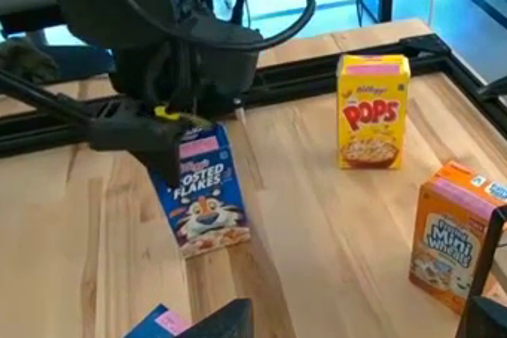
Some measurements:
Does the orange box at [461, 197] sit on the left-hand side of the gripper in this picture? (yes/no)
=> No.
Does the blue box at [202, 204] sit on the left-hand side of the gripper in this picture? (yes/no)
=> Yes.
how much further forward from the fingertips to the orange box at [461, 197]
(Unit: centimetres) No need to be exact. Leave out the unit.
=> 25
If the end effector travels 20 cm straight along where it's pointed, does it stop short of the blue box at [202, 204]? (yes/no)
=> Yes.
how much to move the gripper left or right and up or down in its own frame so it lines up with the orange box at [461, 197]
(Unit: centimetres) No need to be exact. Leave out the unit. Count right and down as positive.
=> 9, 4
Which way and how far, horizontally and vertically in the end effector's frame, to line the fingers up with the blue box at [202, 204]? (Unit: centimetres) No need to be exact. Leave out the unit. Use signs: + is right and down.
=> -12, 8
